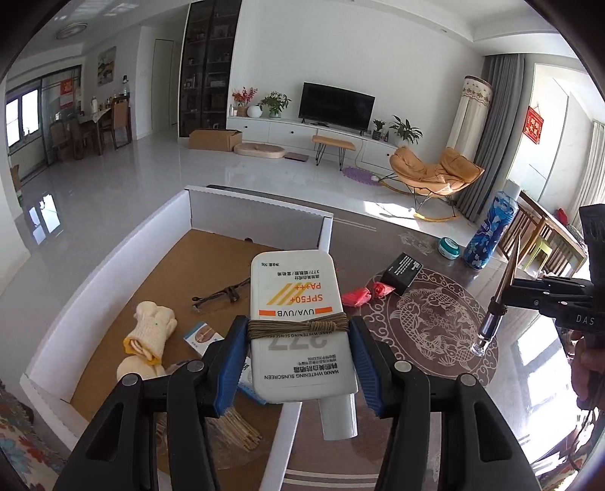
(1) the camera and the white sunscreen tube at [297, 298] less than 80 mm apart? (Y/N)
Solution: N
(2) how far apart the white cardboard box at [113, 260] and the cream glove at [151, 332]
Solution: Close to 12.8 cm.
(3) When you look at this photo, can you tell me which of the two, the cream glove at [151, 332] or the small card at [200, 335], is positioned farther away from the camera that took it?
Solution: The small card is the farther one.
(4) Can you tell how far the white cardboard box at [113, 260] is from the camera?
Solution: Depth: 26.3 cm.
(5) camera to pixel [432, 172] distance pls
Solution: 190.9 cm from the camera.
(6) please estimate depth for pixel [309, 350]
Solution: About 11.0 cm.
